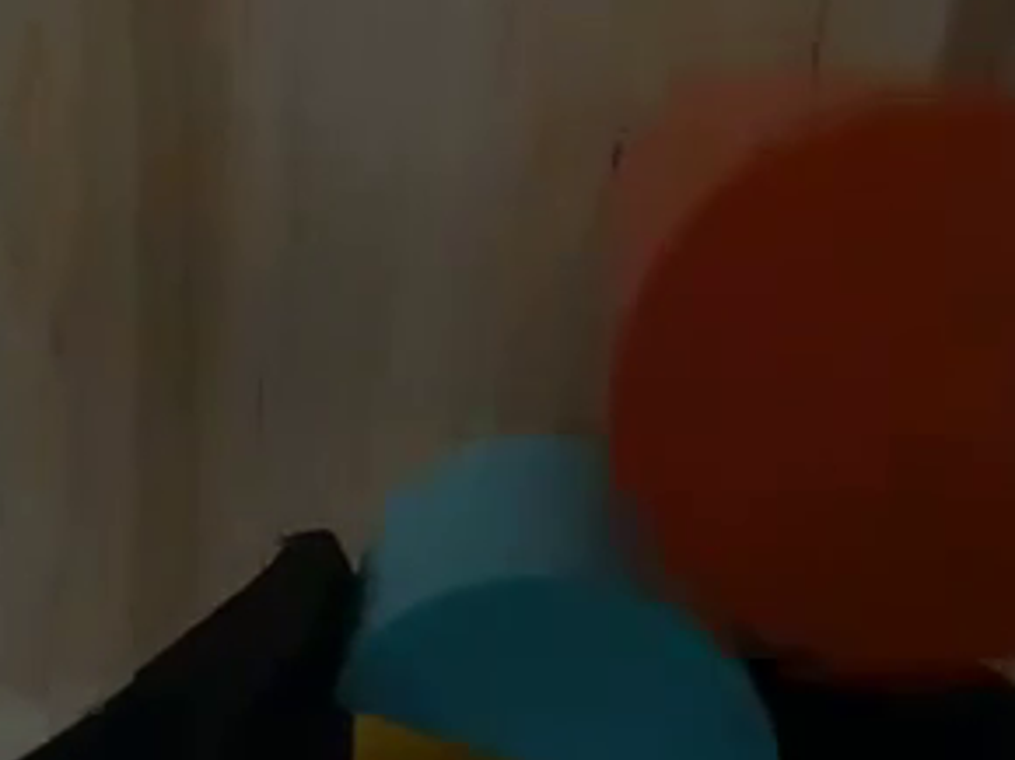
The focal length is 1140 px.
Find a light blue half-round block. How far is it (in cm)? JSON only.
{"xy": [523, 653], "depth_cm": 8.1}
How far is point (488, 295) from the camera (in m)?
0.12
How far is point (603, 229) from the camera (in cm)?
11.5
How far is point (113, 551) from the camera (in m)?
0.13
